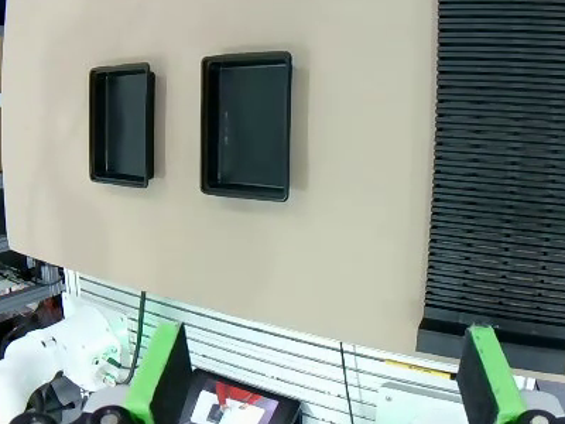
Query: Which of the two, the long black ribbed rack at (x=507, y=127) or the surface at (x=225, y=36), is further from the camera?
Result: surface at (x=225, y=36)
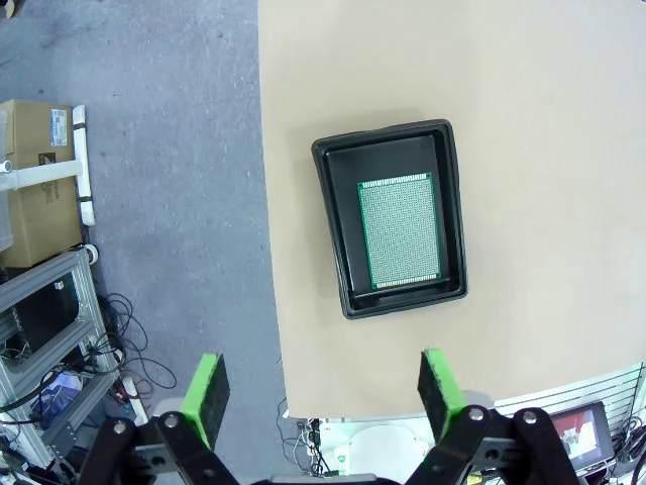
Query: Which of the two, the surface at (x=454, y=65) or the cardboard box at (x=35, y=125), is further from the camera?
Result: cardboard box at (x=35, y=125)
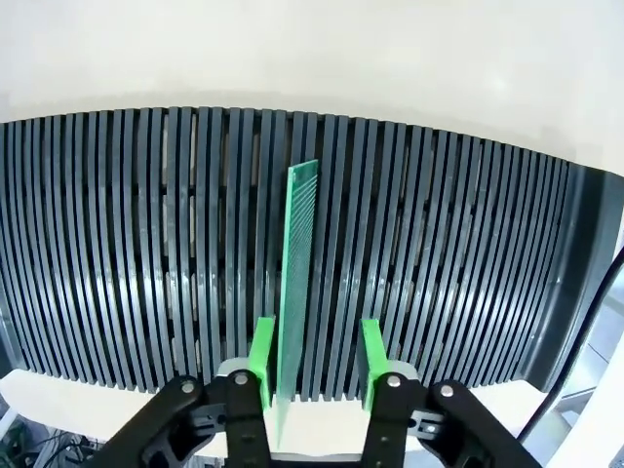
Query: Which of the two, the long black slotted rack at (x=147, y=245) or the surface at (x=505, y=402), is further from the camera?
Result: surface at (x=505, y=402)
